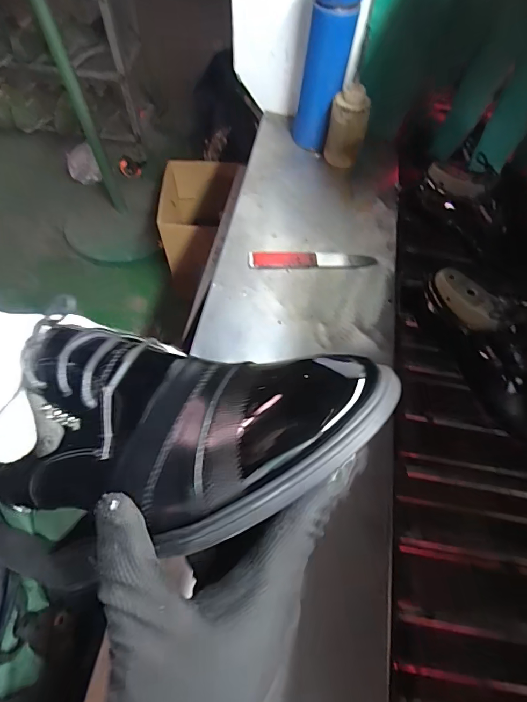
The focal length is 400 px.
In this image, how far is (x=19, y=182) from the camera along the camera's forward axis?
1725 mm

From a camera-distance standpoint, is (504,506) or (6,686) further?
(504,506)

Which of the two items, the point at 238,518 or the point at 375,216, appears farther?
the point at 375,216

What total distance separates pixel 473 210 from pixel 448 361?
23.6cm

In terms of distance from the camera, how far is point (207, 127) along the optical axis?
1569mm

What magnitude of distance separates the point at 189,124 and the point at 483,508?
5.473 ft

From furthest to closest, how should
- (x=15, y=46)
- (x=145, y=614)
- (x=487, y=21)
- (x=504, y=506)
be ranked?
(x=15, y=46) → (x=504, y=506) → (x=487, y=21) → (x=145, y=614)

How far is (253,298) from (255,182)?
0.677 feet

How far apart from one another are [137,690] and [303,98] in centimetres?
66.8

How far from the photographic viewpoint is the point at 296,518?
0.185 meters

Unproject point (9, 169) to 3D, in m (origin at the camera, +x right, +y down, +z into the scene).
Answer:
(-1.075, -0.779, 1.707)

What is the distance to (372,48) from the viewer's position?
1.784ft

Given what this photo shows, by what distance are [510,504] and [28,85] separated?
1848mm

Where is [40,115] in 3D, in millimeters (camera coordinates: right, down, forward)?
(-822, -877, 1462)

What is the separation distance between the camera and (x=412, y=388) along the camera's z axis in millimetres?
486

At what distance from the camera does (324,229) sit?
1.806 ft

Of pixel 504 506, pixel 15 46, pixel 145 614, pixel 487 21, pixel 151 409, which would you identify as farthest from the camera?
pixel 15 46

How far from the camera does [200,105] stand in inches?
58.18

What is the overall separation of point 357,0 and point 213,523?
58.8 cm

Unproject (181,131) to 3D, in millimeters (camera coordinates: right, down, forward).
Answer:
(-341, -939, 1652)

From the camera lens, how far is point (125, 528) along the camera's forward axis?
0.191m

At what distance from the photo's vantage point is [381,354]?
47.5cm

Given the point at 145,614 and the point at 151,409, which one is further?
the point at 151,409
